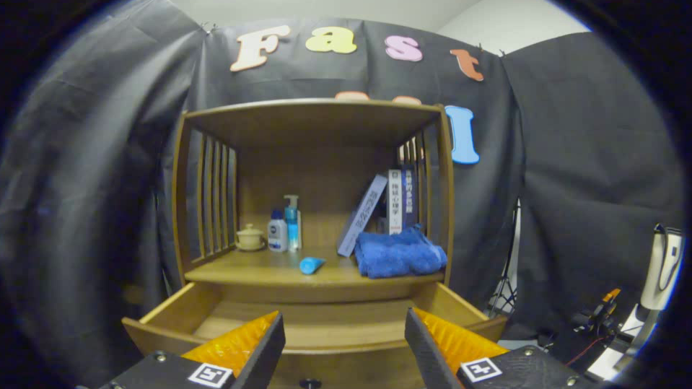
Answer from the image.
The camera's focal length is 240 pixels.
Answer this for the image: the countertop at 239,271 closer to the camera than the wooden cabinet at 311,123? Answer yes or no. Yes.
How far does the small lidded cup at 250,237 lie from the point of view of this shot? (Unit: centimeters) Close to 62.4 centimeters.
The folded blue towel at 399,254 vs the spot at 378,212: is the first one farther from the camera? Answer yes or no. No.
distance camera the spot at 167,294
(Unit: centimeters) 64.3 centimeters, roughly.
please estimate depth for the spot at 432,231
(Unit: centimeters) 53.3 centimeters, roughly.
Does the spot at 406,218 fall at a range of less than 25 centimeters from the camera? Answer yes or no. No.
